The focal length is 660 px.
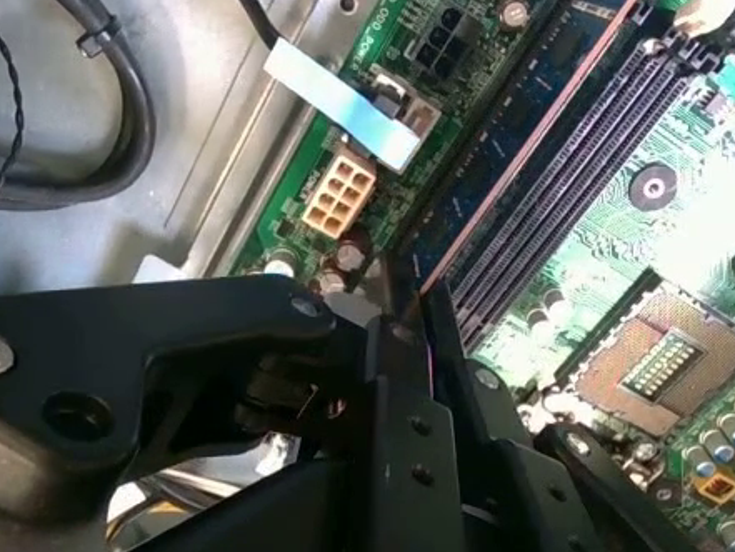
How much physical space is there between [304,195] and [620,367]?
0.101 meters

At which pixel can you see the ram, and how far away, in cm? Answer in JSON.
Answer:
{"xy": [514, 144], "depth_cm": 13.5}

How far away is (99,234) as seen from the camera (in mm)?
187

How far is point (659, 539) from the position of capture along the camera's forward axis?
9.6 cm

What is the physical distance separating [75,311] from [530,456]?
0.067 meters

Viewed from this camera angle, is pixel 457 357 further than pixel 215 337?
Yes

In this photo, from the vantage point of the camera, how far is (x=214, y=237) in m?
0.182

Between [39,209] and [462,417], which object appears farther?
[39,209]

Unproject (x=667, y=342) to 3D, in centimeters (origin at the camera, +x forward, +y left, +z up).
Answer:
(18.2, -8.4, -1.9)

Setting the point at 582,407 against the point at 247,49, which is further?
the point at 582,407

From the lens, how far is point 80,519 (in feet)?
0.221

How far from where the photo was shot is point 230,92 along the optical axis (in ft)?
0.556

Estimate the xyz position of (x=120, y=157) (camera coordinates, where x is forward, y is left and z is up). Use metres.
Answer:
(0.172, 0.063, 0.030)

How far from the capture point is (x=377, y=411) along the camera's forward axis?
3.62 inches

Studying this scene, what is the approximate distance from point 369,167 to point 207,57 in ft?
0.170

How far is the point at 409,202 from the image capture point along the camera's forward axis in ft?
0.535

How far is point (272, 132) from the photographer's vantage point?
170mm

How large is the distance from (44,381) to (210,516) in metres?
0.023
